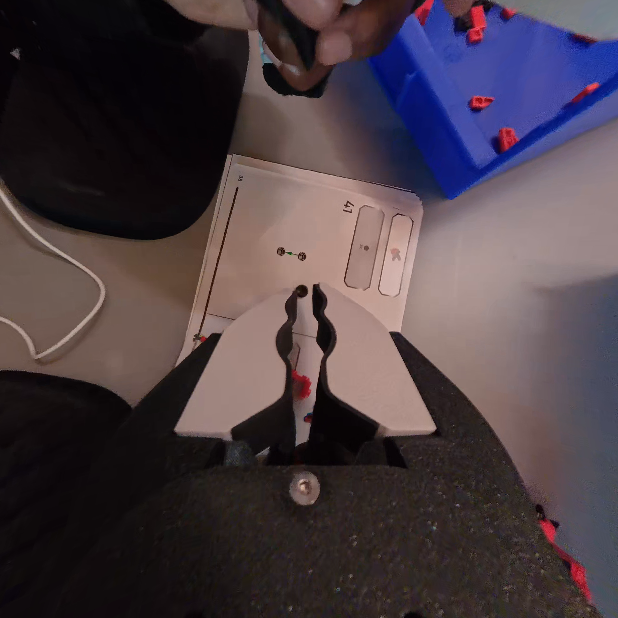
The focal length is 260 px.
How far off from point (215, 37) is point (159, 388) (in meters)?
0.222

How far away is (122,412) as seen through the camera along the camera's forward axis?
0.479ft

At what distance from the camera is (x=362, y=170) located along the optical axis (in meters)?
0.176

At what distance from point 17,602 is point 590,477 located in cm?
31.6

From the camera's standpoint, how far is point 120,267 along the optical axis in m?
0.161

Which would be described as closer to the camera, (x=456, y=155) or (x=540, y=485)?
(x=456, y=155)

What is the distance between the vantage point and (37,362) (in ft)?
0.500

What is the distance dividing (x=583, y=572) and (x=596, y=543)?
0.142 ft

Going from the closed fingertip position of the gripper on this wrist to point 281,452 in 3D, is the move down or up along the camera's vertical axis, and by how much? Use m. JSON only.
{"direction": "down", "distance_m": 0.092}

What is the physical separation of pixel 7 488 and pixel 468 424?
8.17 inches

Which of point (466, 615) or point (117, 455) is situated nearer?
point (466, 615)

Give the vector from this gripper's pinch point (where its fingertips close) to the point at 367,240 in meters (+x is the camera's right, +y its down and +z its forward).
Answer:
(0.039, -0.035, 0.026)

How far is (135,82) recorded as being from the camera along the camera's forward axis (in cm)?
15.6

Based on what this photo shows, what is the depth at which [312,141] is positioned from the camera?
0.577 ft

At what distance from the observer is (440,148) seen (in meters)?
0.138

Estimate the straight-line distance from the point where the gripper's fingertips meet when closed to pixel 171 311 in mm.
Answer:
86

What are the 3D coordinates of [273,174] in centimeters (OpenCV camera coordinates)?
(-2.4, -8.9, 17.2)

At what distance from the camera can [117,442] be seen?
0.200ft

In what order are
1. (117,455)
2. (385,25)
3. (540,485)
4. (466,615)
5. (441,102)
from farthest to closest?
(540,485) > (441,102) > (385,25) > (117,455) > (466,615)

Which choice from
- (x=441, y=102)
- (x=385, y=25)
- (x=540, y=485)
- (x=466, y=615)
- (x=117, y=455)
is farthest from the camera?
(x=540, y=485)

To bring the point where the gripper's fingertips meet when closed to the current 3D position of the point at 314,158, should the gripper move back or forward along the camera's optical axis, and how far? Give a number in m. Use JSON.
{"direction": "forward", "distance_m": 0.031}

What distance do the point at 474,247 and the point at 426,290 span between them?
4.5cm

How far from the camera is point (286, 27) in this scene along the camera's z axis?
0.091m

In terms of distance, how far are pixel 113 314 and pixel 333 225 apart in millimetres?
147

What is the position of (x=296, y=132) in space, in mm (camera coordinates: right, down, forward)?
(-9, -120, 176)

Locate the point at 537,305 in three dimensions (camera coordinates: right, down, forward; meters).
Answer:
(0.151, -0.002, 0.171)

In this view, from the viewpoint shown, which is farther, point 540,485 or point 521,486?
point 540,485
